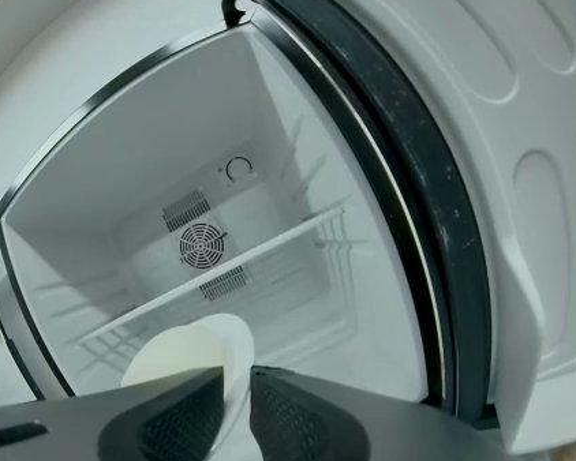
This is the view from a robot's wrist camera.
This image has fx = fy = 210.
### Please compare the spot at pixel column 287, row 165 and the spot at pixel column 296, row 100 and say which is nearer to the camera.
The spot at pixel column 296, row 100.

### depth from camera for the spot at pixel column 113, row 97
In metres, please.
Around 0.139 m.

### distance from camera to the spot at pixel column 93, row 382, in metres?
Around 0.138 m.

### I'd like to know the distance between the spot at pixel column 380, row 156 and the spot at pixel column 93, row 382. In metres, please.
Around 0.379 m.

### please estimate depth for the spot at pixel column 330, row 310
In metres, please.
Around 0.367 m.

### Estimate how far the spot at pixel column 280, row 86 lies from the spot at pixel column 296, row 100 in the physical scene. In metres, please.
Around 0.026 m.

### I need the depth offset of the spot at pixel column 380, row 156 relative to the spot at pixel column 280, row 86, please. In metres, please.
Around -0.042 m.

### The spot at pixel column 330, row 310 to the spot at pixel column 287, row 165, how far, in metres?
Around 0.259 m.

